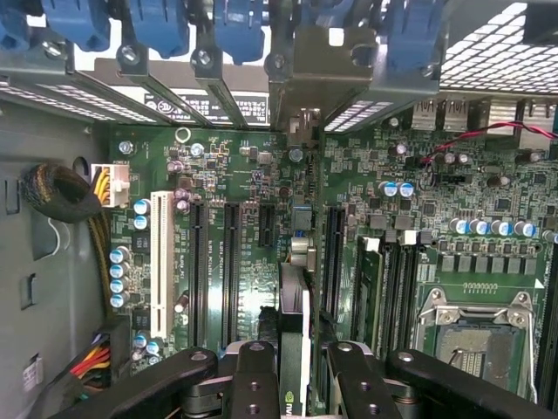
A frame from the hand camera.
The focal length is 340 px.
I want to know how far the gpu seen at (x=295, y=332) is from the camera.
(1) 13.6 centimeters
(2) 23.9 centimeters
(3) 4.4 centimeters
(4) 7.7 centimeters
1
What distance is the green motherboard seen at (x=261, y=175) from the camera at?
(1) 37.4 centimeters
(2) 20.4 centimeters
2
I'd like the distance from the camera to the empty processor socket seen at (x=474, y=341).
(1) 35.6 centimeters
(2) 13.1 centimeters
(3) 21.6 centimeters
3
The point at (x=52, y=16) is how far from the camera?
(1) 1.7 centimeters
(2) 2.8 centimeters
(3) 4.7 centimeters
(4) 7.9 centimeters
4
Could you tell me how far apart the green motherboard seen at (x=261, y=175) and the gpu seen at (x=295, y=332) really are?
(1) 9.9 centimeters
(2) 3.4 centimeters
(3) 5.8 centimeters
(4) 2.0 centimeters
1
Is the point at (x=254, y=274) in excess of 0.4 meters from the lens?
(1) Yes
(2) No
2
